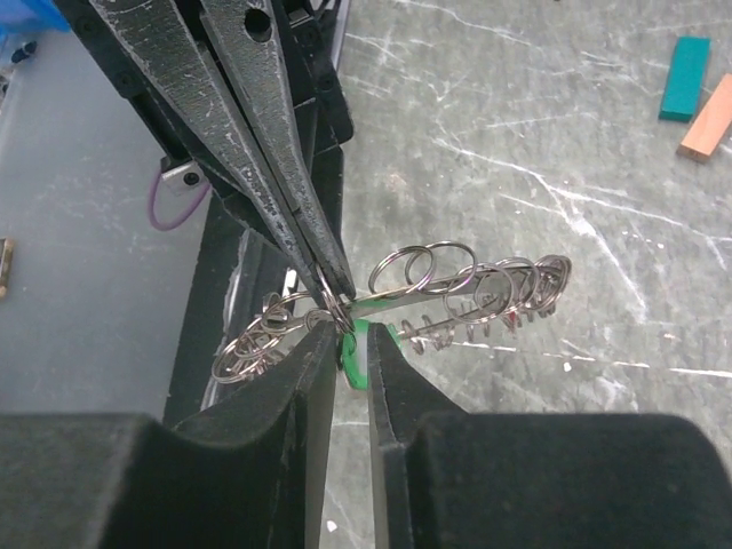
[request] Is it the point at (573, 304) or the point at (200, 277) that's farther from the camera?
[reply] The point at (200, 277) is farther.
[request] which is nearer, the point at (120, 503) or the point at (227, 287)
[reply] The point at (120, 503) is closer.
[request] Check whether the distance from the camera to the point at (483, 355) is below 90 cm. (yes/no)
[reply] yes
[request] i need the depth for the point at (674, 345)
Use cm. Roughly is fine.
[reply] Maybe 39 cm.
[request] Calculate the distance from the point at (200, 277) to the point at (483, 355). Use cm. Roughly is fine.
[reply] ~30 cm
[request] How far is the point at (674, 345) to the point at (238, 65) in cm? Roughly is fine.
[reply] That's roughly 39 cm.
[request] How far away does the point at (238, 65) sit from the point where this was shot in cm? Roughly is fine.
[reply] The camera is 14 cm from the point at (238, 65).
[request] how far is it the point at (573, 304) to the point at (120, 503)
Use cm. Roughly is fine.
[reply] Estimated: 43 cm.
